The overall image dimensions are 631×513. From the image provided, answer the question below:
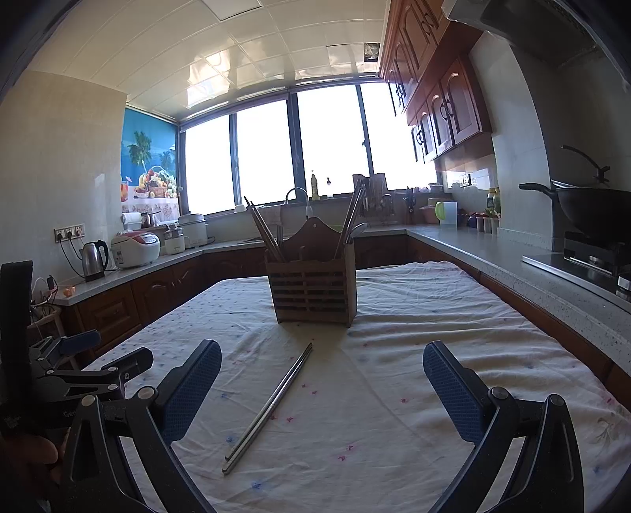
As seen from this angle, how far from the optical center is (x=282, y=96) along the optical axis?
76.22 inches

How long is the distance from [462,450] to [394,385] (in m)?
0.114

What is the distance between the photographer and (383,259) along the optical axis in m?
1.480

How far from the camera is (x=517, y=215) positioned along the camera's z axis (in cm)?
67.8

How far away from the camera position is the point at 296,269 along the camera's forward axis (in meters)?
0.406

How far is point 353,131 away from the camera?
1.991m

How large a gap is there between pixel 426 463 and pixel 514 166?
3.190ft

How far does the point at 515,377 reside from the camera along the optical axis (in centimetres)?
18.7

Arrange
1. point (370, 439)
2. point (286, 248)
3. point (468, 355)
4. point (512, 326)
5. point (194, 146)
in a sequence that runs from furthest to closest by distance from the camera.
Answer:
point (194, 146), point (286, 248), point (512, 326), point (468, 355), point (370, 439)

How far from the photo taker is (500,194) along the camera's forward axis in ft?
2.532

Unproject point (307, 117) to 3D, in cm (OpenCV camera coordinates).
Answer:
(-12.4, -148.7, 201.1)

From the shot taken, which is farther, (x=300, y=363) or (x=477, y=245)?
(x=477, y=245)

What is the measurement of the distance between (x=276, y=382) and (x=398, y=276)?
1.542ft

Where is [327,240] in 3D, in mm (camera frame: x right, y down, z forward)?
(13, -55, 438)

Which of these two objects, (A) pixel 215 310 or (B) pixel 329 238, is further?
(A) pixel 215 310

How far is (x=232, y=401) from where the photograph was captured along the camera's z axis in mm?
234

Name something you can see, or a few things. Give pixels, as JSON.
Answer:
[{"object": "silver spoon", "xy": [357, 231]}]

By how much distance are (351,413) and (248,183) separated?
2.385 m
